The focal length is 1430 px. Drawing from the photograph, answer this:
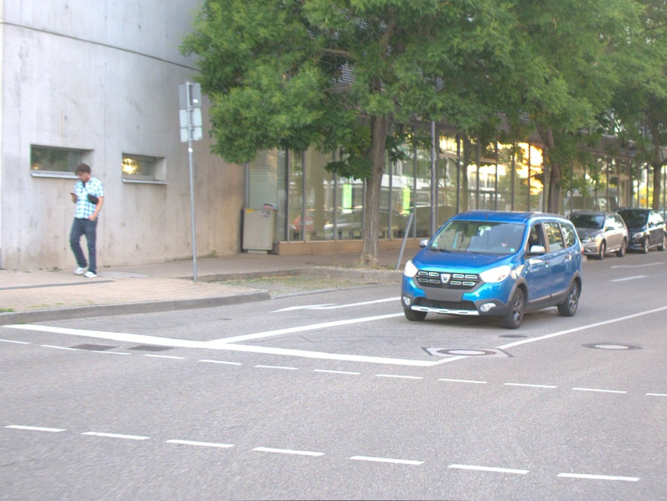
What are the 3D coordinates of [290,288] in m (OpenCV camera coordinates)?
(-0.83, 0.72, 27.56)

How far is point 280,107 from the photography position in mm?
26894

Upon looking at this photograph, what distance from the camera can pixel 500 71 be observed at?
100 feet

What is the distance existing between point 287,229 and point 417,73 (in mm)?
9691

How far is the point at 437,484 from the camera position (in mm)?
8940

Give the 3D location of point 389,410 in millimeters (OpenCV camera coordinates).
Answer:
(495, 1391, 12513)

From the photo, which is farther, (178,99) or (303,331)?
(178,99)

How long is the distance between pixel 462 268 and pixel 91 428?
10.2m

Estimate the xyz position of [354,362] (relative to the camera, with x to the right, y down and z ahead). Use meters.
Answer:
(0.24, 1.28, 16.51)

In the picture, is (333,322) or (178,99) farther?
(178,99)

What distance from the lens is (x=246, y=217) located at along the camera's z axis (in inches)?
1370

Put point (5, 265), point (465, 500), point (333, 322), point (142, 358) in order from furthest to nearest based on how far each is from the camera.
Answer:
1. point (5, 265)
2. point (333, 322)
3. point (142, 358)
4. point (465, 500)

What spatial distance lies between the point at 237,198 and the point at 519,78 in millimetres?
8690

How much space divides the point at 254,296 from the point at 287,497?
15.8 metres

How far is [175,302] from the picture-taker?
885 inches

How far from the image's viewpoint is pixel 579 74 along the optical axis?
1233 inches

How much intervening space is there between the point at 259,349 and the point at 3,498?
30.5 ft

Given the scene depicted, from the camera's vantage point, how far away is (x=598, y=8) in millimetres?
27786

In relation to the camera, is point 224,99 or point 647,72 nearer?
point 224,99

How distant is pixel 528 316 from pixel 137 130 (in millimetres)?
10395

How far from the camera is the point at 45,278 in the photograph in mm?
24075

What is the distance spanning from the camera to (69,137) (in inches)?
1002

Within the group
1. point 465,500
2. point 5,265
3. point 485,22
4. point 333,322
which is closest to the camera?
point 465,500
